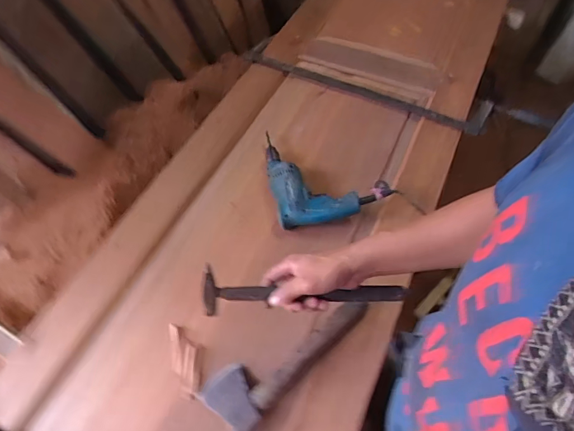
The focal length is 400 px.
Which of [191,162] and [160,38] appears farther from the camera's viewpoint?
[160,38]

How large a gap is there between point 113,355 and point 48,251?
13.31 inches

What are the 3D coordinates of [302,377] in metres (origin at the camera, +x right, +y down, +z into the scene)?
(0.027, 0.273, 0.682)

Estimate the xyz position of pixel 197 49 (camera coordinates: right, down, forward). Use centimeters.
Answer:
(-35.4, -65.5, 159.8)

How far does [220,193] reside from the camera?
89.6 cm

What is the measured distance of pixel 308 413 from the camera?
65.8 cm

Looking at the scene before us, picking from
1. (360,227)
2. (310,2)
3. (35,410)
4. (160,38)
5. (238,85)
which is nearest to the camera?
(35,410)

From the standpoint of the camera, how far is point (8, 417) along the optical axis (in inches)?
25.82

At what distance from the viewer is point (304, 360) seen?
2.267 feet

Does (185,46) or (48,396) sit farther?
(185,46)

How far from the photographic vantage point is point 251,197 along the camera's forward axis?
2.937 feet

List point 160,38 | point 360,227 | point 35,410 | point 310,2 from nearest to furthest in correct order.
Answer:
point 35,410 < point 360,227 < point 310,2 < point 160,38

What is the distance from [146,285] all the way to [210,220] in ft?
0.606

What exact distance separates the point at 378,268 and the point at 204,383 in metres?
0.366

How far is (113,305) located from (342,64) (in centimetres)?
86.1

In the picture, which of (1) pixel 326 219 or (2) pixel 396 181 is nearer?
(1) pixel 326 219

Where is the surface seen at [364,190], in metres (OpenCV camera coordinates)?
(0.180, -0.058, 0.938)

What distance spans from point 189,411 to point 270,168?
1.623 ft

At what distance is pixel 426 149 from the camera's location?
0.973m

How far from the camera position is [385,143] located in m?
0.989

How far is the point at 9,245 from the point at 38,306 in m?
0.171

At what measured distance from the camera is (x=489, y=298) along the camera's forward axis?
12.76 inches

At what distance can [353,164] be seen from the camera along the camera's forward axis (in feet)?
3.158
